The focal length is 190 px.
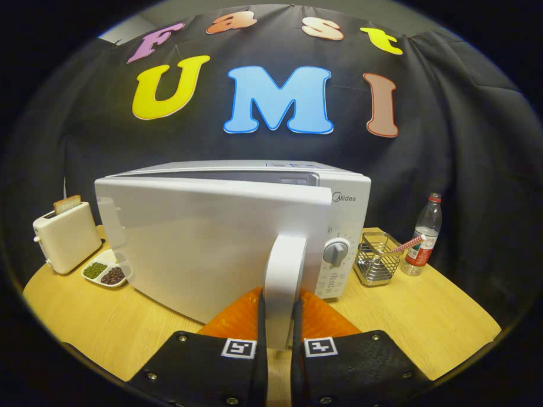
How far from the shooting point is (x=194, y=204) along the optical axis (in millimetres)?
132

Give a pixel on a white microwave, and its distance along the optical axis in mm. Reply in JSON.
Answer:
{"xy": [348, 200], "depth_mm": 214}

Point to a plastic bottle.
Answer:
(423, 242)

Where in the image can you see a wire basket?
(376, 260)

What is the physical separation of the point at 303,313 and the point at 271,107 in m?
0.620

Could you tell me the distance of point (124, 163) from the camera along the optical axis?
0.550 m

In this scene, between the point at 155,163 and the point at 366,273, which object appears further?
the point at 155,163

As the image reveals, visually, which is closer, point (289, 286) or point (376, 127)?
point (289, 286)

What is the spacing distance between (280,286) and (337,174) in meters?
0.154

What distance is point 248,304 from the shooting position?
0.347ft

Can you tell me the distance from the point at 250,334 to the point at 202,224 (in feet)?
0.306

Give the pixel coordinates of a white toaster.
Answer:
[67,235]

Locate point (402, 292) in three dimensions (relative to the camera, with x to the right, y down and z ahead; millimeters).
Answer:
(256, 198, 275)

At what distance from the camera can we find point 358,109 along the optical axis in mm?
528

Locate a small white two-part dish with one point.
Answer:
(104, 272)

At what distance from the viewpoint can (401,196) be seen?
0.573 metres

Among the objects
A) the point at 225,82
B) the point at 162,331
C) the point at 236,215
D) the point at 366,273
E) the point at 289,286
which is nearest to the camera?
the point at 289,286

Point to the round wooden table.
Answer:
[427,324]

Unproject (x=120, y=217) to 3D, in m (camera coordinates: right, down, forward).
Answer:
(-0.176, 0.016, 0.172)

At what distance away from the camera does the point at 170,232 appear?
0.489 feet

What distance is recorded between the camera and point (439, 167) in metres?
0.502

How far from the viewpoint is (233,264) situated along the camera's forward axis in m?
0.142

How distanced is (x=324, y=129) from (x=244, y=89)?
303mm
